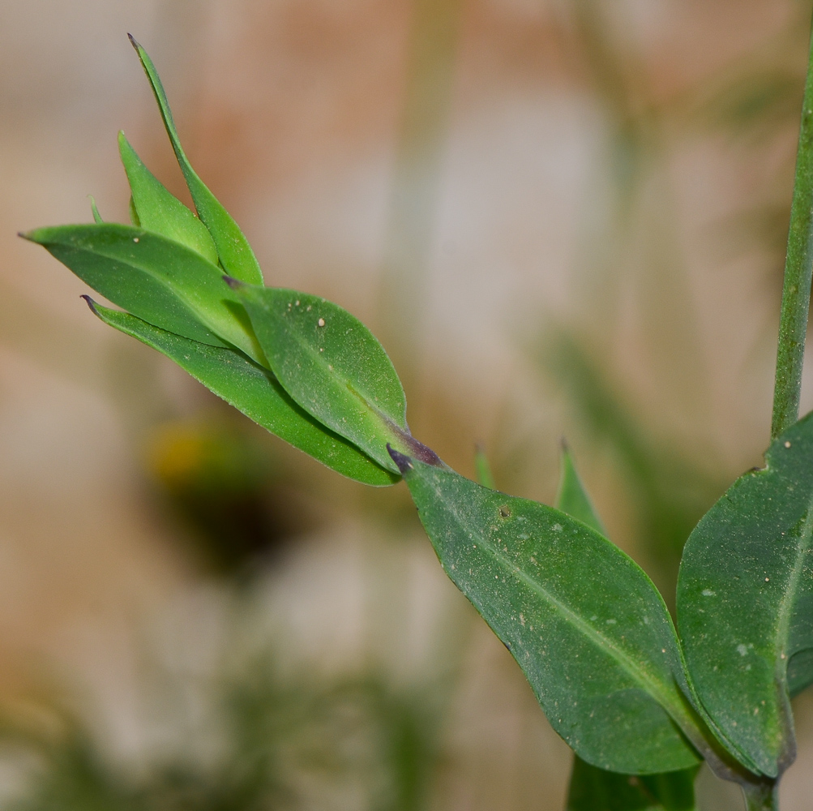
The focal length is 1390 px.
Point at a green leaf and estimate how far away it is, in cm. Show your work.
Location: (566, 619)
Edge pixels: (393, 451), (689, 765)
Size in the image = √((689 − 393)² + (765 − 451)²) = 432 px
Real size ≈ 4.0 cm
Distance = focal length × real size / size in the image = 1390 × 4.0 / 432 = 12.9 cm
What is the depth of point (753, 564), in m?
0.123
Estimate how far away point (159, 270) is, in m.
0.128
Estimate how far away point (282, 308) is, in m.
0.123
